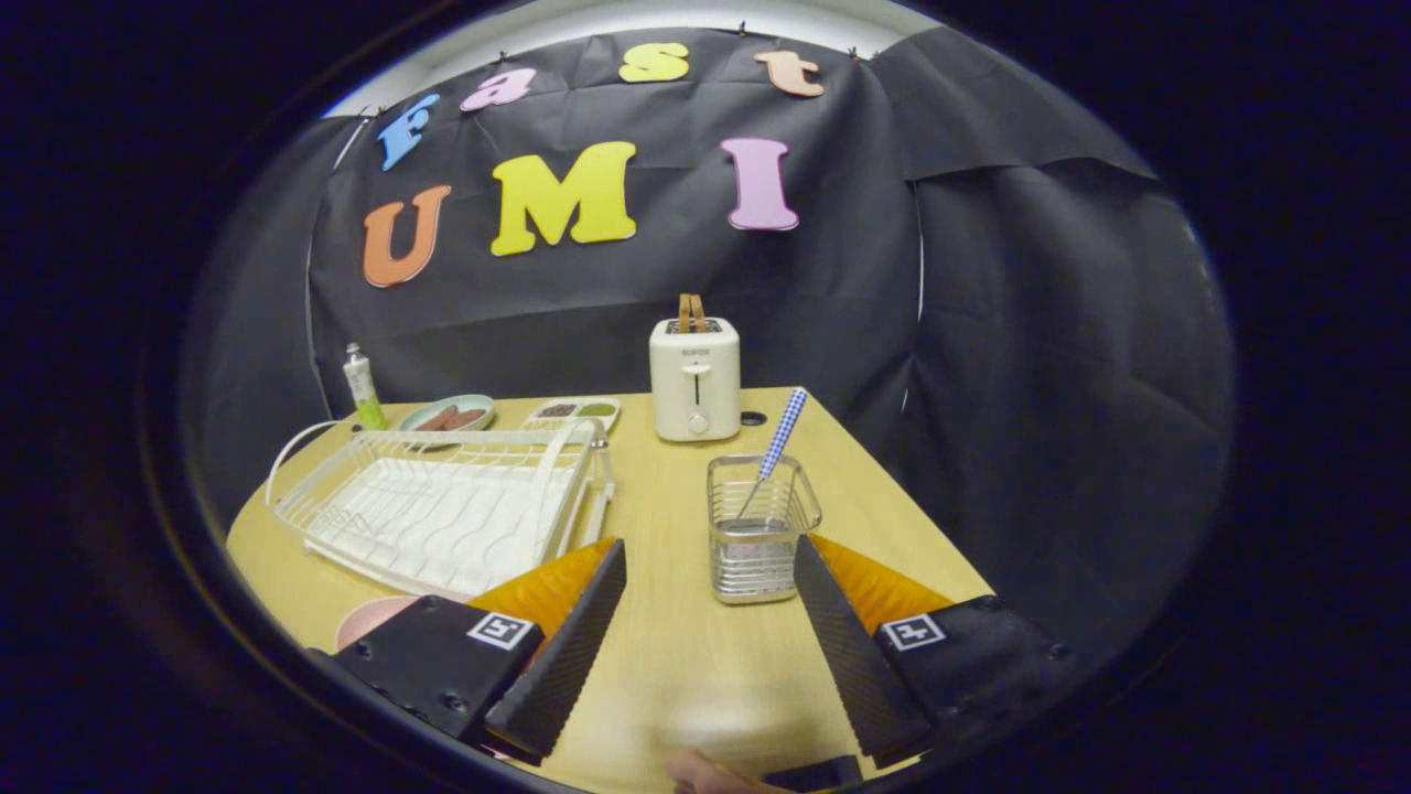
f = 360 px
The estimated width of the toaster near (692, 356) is 0.120 m.
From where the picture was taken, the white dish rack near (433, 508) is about 0.294 m away.
